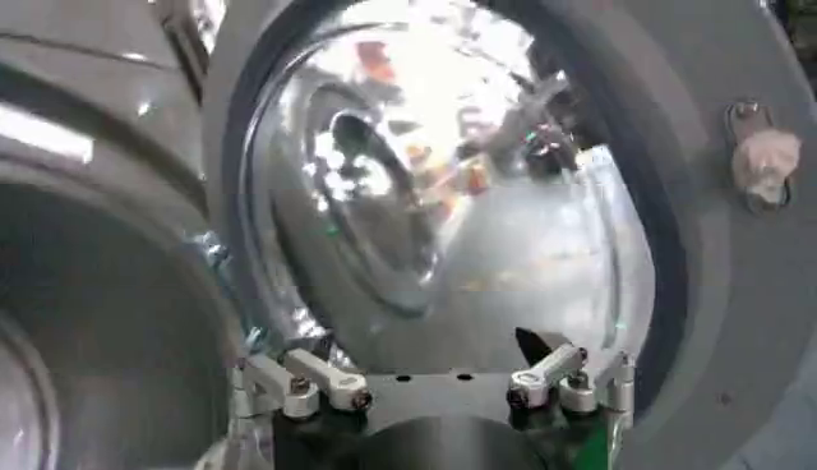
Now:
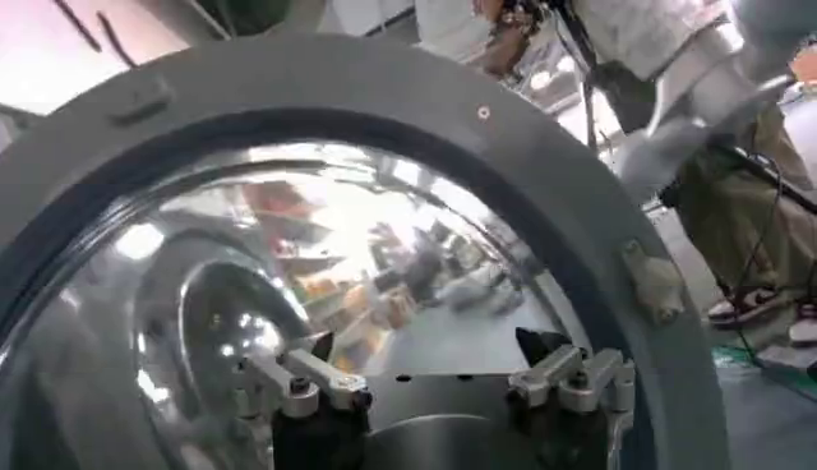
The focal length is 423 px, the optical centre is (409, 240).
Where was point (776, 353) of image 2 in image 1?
out of view
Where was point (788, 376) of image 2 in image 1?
out of view
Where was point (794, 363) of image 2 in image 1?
out of view
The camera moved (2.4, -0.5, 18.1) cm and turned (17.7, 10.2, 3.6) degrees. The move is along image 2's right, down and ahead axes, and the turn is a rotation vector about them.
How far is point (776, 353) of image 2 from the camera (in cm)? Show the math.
In image 1: out of view, so can't triangulate
Depth: about 101.0 cm
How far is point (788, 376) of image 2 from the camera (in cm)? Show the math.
In image 1: out of view, so can't triangulate
Depth: about 92.5 cm
